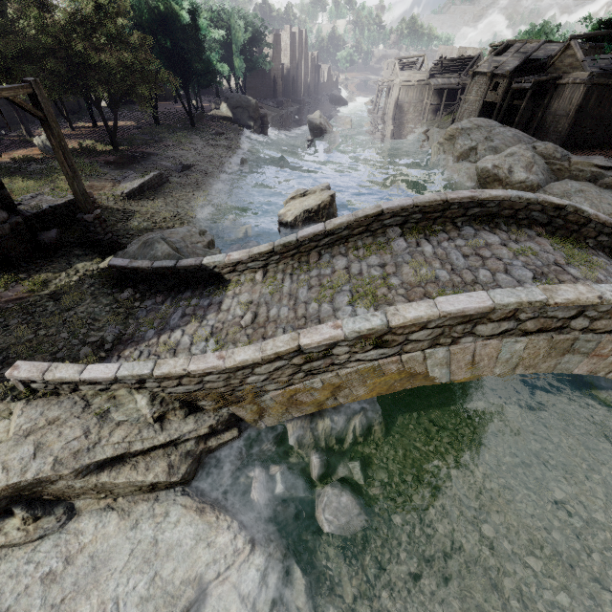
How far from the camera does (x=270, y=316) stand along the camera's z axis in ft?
22.7

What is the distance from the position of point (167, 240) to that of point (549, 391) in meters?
12.5

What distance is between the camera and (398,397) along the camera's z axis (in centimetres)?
877

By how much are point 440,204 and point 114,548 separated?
909 cm

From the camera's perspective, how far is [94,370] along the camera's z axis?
580cm

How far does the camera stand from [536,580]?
5762mm

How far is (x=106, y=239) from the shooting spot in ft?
34.9

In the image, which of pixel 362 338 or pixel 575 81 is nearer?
pixel 362 338

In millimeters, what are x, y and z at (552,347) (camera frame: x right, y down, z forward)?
(3869, 654, 4809)

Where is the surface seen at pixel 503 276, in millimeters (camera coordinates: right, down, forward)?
(3721, -550, 5766)

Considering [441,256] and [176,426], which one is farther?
[441,256]

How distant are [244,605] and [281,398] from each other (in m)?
3.18

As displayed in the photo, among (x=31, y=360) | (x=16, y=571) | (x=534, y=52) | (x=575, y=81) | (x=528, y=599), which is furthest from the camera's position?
(x=534, y=52)

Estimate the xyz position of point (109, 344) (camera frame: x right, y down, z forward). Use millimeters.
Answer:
(-4576, 902, 7125)

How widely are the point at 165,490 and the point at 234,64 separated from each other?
53.6 m

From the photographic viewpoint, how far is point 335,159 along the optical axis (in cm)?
3281

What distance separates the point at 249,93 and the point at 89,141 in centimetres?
4828

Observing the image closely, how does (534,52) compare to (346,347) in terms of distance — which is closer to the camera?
(346,347)

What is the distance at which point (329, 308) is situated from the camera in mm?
6293

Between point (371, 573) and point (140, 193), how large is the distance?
17.5 m

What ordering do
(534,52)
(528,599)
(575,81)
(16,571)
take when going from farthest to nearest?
(534,52) → (575,81) → (528,599) → (16,571)

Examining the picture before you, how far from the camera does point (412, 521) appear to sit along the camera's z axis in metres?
6.42

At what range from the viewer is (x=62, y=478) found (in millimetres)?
4766
